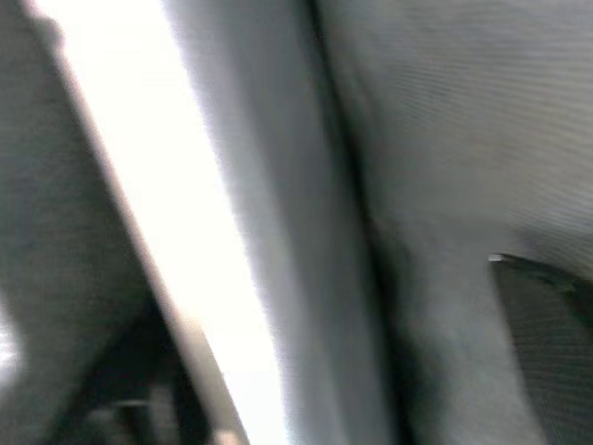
Which is closer to the camera if you compare pixel [412, 245] and pixel [575, 222]? Pixel [575, 222].
Please tell me the depth of pixel [120, 421] as seen from the camera. (in mm) Roughly is fine. About 66 millimeters.
How far does the camera sit from pixel [16, 221]? (in mm) Roughly is fine. About 70 millimeters.
Check which of pixel [16, 138] and pixel [279, 184] is farther from the camera. Pixel [279, 184].
For this image, determine the depth of pixel [227, 42]. (in mm) Roughly is fine. About 80 millimeters.
